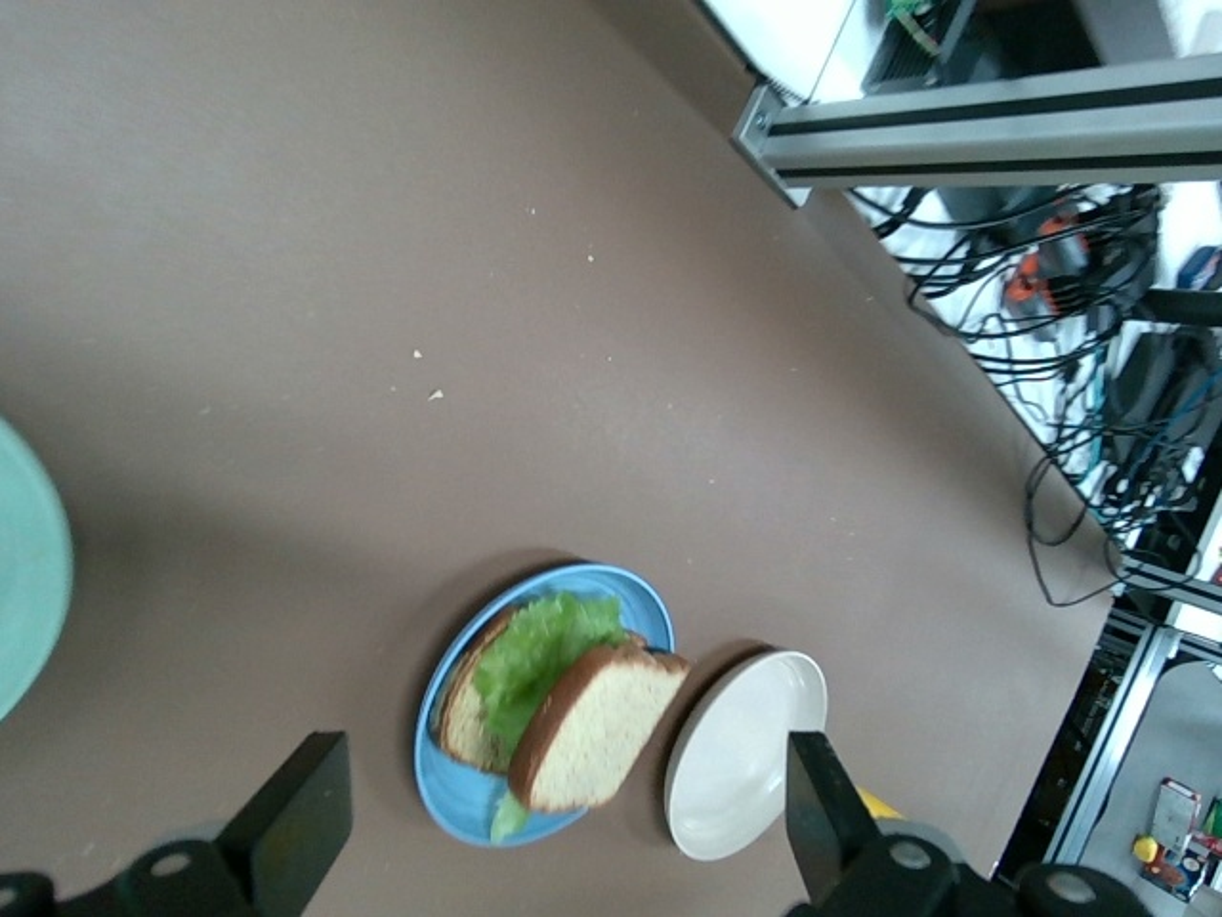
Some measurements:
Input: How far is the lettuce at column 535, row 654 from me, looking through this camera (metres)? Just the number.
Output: 0.462
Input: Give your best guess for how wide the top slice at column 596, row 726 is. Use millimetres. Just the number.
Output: 119
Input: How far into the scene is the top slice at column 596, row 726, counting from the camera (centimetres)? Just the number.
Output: 46.3
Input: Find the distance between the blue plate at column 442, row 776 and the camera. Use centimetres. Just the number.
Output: 46.4
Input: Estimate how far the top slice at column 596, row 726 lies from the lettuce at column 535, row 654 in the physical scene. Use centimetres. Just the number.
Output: 6.0
